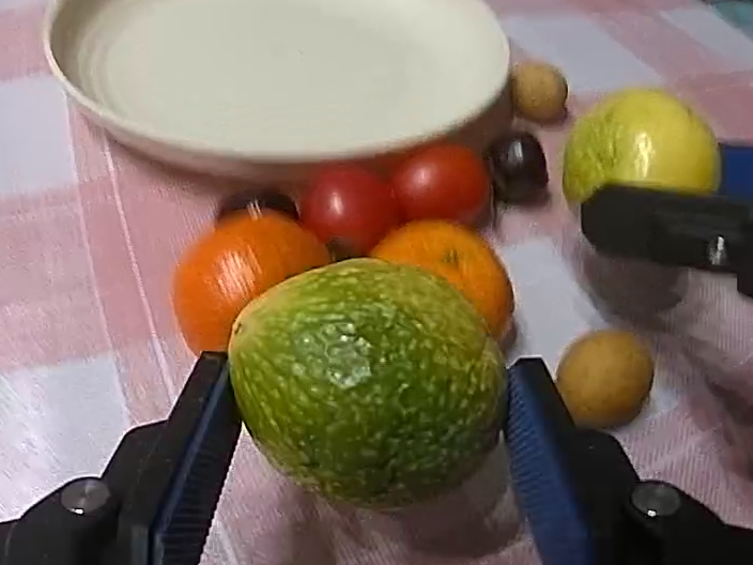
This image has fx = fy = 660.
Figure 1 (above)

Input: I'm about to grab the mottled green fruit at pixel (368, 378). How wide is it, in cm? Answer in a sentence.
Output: I'd estimate 4.6 centimetres.
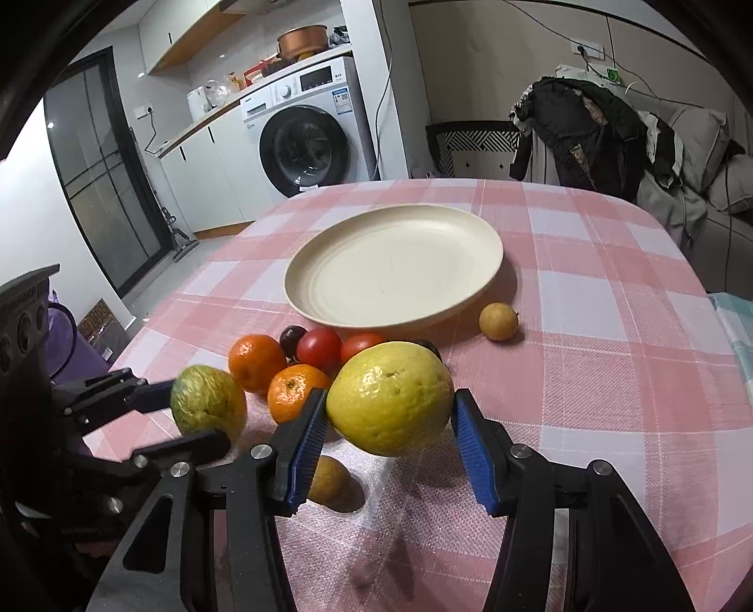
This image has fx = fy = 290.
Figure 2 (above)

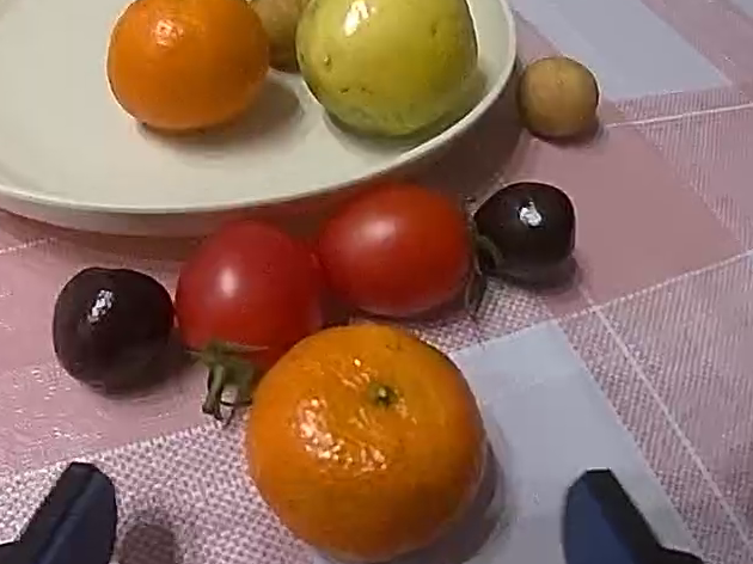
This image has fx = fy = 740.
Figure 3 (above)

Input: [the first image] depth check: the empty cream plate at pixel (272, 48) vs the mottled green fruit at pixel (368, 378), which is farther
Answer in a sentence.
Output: It's the empty cream plate.
